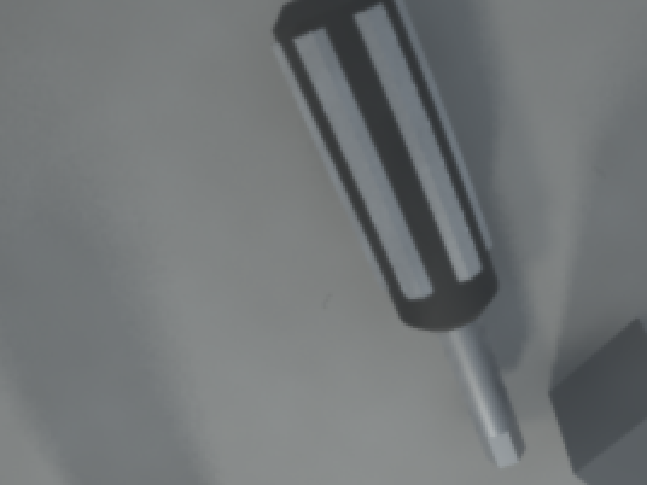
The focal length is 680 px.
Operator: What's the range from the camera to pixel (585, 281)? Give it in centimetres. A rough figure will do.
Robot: About 13 centimetres from the camera.
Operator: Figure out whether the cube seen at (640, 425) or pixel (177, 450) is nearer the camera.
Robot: Looks like the cube seen at (640, 425).
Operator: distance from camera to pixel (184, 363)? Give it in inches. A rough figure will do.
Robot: Around 6 inches.
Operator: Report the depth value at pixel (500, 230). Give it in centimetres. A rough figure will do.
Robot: Somewhere near 12 centimetres.
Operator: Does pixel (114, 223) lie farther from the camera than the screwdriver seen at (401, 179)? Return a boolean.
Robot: true
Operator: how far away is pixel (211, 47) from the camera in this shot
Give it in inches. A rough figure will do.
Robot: Pixel (211, 47) sits about 4 inches away.
